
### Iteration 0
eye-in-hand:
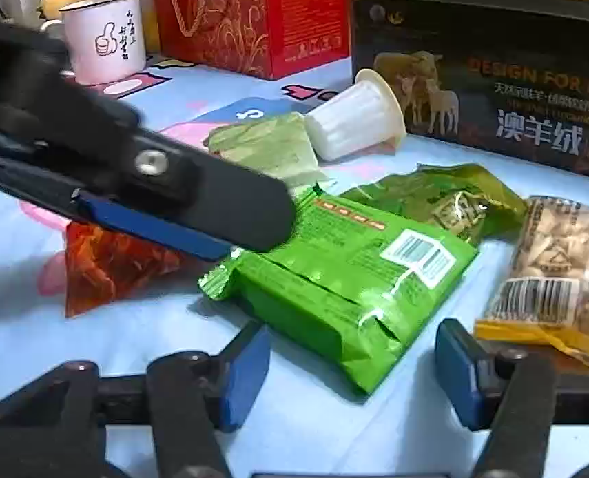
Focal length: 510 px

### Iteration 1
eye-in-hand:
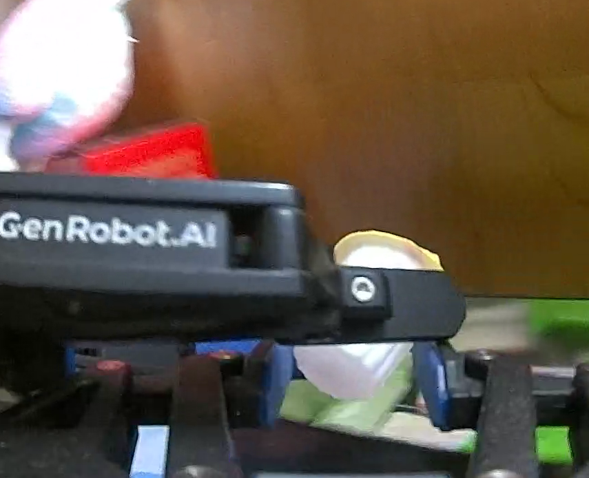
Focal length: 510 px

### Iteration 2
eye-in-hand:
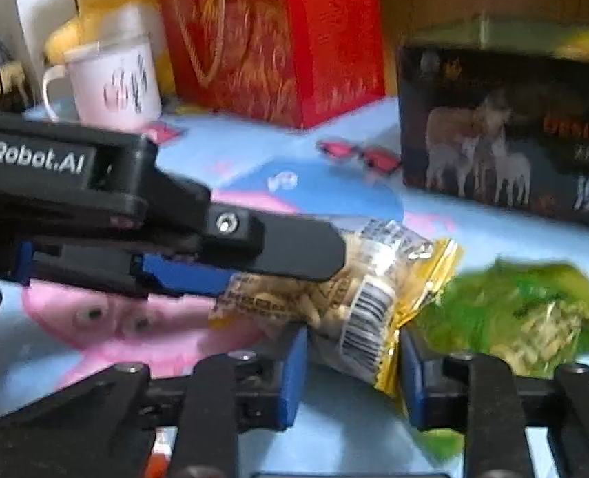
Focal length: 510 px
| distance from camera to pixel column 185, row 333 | 8 inches. |
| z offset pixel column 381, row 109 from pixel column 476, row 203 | 6 inches. |
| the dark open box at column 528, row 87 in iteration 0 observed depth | 10 inches. |
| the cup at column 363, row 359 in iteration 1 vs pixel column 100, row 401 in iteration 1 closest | Pixel column 100, row 401 in iteration 1. |
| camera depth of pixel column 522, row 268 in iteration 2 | 7 inches. |
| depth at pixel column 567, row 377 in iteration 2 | 3 inches. |
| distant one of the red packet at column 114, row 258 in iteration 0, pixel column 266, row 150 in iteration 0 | Pixel column 266, row 150 in iteration 0. |
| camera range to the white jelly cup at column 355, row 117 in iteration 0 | 10 inches. |
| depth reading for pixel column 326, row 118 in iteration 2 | 16 inches. |
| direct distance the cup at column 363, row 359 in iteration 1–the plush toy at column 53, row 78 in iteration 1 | 12 inches. |
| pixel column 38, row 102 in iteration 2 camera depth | 28 inches. |
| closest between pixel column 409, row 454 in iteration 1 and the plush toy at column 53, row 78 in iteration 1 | Pixel column 409, row 454 in iteration 1. |
